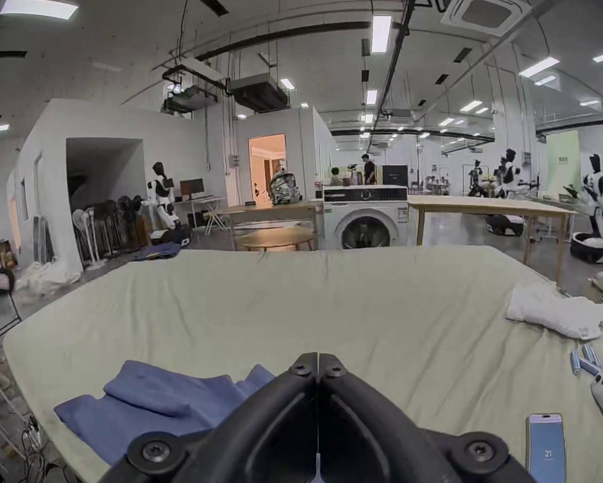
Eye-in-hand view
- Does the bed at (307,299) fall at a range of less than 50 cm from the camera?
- no
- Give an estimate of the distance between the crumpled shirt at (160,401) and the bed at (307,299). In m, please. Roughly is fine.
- 0.47 m
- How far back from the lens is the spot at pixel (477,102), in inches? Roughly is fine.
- 197 in
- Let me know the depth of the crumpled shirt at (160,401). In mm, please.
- 310 mm
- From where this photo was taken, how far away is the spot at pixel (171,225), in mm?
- 3735 mm
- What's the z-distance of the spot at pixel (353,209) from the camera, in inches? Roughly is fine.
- 62 in
